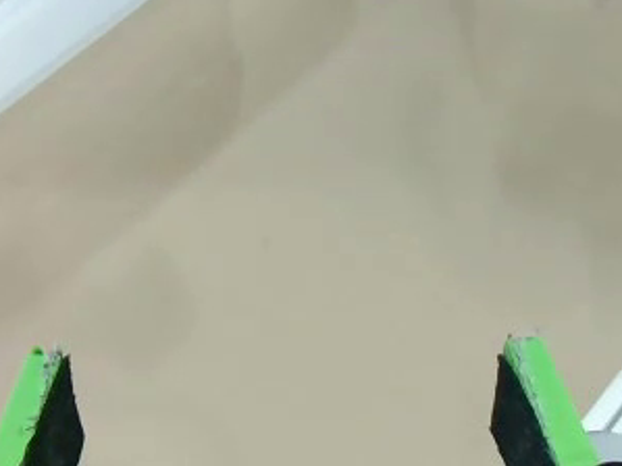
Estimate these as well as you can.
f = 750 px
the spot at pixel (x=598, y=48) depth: 50.7 centimeters.
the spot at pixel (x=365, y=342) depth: 43.4 centimeters.
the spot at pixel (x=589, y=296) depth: 45.9 centimeters.
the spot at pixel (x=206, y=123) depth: 45.4 centimeters.
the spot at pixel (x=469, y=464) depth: 42.3 centimeters.
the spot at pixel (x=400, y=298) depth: 44.3 centimeters.
